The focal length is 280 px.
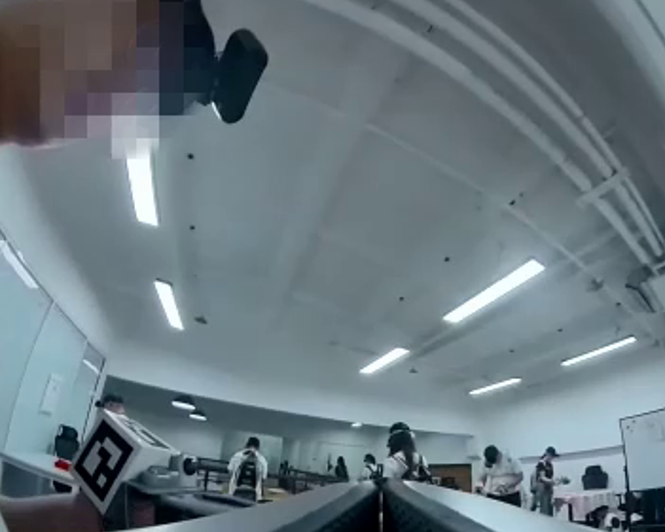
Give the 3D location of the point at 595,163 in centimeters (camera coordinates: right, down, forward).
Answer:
(146.2, -69.7, 127.8)

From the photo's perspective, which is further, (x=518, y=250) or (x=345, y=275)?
(x=345, y=275)

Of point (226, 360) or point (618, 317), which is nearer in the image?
point (618, 317)

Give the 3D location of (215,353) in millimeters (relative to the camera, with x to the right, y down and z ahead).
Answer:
(-2222, 1524, 5081)

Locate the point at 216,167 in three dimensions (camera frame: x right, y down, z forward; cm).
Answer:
(-119.4, -104.3, 300.7)

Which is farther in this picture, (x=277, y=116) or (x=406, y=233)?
(x=406, y=233)

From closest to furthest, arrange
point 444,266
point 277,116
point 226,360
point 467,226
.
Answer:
1. point 277,116
2. point 467,226
3. point 444,266
4. point 226,360

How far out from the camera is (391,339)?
511.3cm

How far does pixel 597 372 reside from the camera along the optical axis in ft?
12.394

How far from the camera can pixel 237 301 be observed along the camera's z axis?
483.6cm

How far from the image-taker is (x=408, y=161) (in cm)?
266.4

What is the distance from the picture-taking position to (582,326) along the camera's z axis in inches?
142.39

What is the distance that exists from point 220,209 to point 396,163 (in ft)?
6.721

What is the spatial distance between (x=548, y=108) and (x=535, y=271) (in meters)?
1.461

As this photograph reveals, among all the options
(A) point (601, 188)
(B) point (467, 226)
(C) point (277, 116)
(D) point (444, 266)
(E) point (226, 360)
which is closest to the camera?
(A) point (601, 188)

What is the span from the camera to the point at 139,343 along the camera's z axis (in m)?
4.751

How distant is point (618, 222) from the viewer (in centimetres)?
151.1

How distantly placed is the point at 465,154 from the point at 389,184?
2.558ft

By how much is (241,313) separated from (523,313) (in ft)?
15.506

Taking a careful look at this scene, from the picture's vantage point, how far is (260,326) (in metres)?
5.345

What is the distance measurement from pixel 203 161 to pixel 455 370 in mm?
5624

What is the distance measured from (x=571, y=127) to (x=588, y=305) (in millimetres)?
3503

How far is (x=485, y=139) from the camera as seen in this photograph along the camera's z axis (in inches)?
90.78
